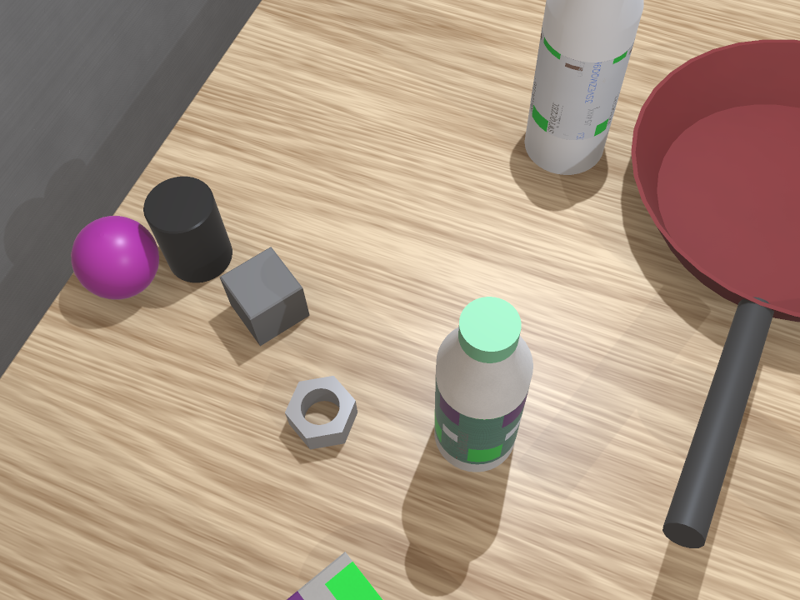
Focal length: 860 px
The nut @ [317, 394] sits 54.8 cm from the camera.
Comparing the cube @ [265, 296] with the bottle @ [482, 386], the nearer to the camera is the bottle.
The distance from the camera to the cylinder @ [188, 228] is 55.0 cm.
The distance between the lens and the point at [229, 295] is 56.9 cm.
